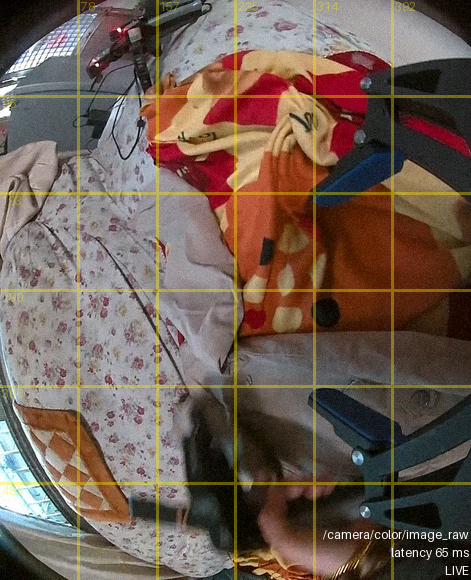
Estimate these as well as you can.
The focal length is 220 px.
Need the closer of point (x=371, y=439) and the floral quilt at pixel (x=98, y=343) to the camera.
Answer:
point (x=371, y=439)
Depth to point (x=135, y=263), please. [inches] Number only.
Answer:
17.3
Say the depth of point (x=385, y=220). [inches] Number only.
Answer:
5.3
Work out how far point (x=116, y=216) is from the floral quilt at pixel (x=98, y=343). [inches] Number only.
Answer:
12.0
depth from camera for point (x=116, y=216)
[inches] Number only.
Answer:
17.3
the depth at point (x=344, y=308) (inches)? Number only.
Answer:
6.7
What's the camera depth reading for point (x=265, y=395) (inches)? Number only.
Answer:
9.8
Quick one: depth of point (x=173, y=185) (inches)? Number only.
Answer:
11.0
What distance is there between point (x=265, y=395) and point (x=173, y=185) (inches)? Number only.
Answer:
12.2
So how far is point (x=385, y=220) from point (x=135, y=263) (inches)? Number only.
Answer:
18.2
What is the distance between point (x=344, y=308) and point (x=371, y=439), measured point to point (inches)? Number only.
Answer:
4.9
